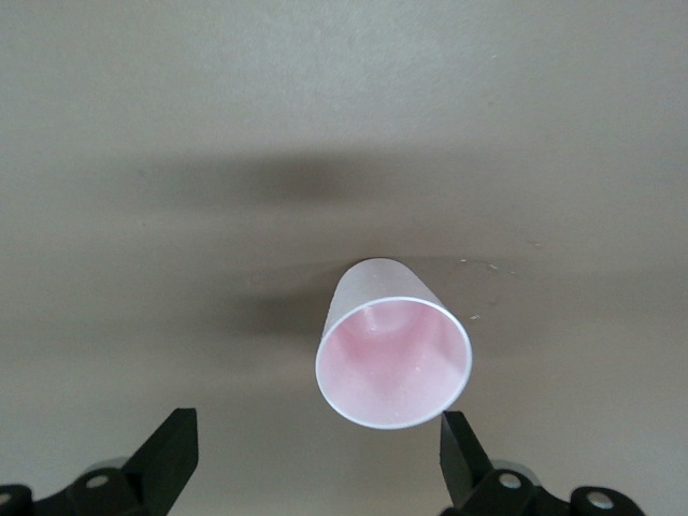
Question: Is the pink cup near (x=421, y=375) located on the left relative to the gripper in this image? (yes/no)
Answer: No

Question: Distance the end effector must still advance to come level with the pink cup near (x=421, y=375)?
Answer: Around 7.3 centimetres

